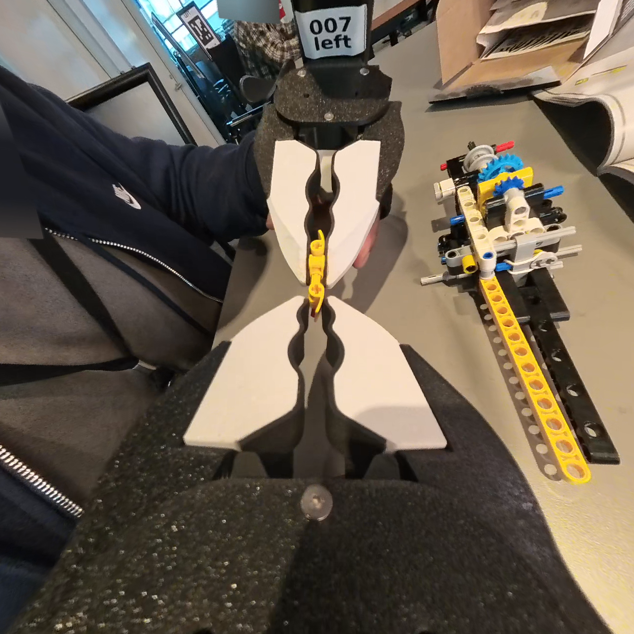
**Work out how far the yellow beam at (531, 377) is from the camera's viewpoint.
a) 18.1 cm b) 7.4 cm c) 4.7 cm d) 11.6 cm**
d) 11.6 cm

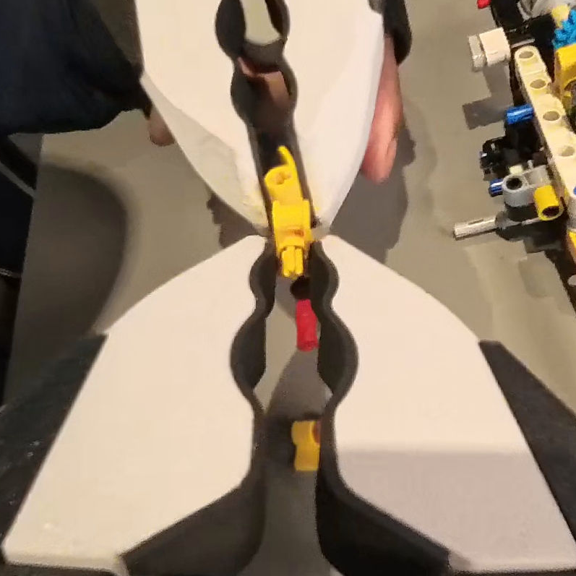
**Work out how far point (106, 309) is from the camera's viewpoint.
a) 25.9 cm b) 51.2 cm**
a) 25.9 cm

